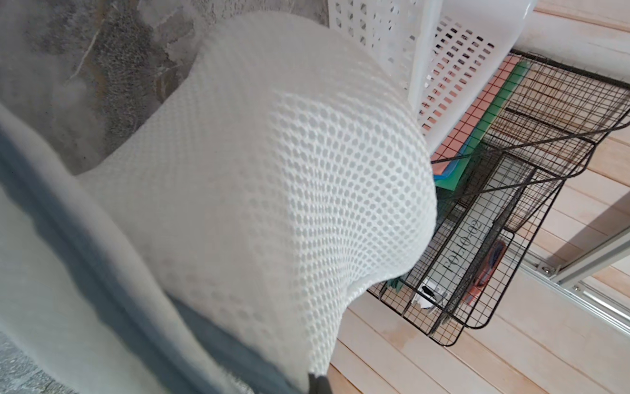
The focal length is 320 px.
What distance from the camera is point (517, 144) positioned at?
0.540 metres

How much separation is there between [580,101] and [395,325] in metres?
0.519

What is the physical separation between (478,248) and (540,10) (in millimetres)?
314

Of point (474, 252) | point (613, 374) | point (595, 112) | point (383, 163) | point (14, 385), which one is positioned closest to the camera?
point (383, 163)

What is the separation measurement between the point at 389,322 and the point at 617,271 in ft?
1.454

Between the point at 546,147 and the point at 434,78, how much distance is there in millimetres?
313

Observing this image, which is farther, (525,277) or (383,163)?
(525,277)

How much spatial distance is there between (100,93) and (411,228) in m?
0.160

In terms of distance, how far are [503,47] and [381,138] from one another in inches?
12.64

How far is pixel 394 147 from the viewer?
118 millimetres

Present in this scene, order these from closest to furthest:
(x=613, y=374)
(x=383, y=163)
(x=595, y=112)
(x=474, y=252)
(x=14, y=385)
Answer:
(x=383, y=163), (x=14, y=385), (x=595, y=112), (x=474, y=252), (x=613, y=374)

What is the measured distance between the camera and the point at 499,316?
717mm

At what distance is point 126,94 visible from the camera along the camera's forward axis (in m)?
0.165

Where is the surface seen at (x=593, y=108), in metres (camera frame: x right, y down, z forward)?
(0.369, -0.109, 0.443)

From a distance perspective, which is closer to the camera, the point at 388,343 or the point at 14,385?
the point at 14,385

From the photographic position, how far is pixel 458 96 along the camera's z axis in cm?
32.7

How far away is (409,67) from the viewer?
0.610 feet

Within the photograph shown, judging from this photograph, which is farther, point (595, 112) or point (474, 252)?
point (474, 252)

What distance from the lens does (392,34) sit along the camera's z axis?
190 mm

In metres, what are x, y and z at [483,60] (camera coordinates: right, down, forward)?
(0.175, -0.132, 0.346)

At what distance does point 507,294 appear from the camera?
73.3 cm

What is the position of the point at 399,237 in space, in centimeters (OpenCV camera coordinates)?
(3.6, 1.7, 14.0)

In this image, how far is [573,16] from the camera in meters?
0.394
